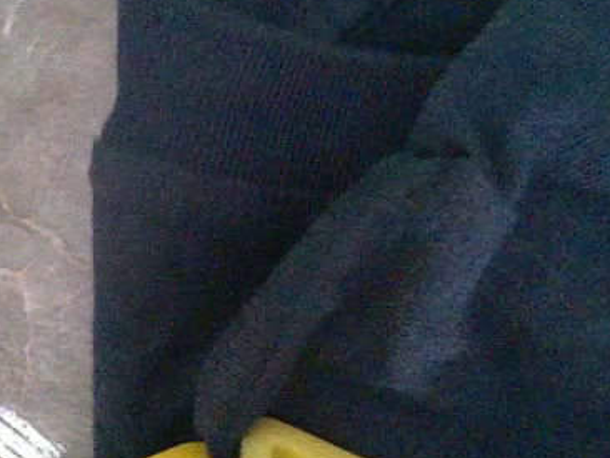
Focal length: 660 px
What depth does the camera see the point at (409, 60) at?
10.7 cm
What depth would a depth sensor at the camera report for the point at (277, 247)?
10.7 cm
Is the point at (572, 353) less than 4.7 cm away from where the picture was taken? True or false?
False
Say the depth of the point at (349, 199).
10.7 cm
Looking at this photo, what's the depth of the point at (347, 150)?
10.8 cm
What distance separates the point at (342, 129) from the camera?
10.7 cm
what is distance of the point at (309, 405) to the camera
10.6 cm
